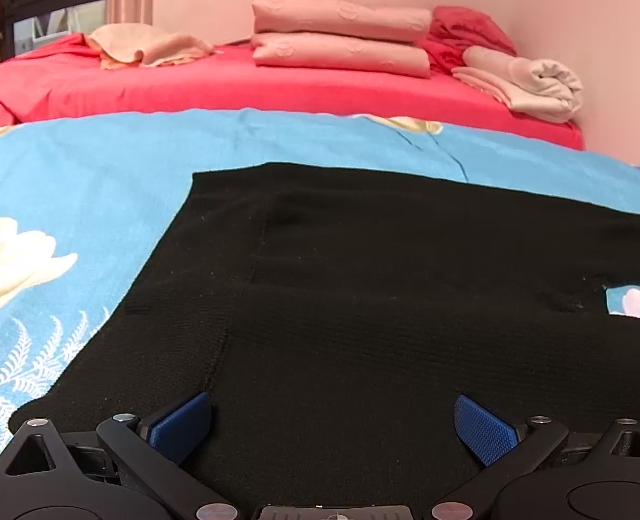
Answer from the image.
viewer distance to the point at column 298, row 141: 0.407 meters
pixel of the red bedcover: column 212, row 83
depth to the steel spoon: no steel spoon in view
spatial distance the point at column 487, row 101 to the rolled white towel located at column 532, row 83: 0.143 meters
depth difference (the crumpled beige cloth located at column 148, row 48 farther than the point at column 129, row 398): 0.828 meters
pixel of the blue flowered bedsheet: column 52, row 216
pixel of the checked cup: no checked cup visible
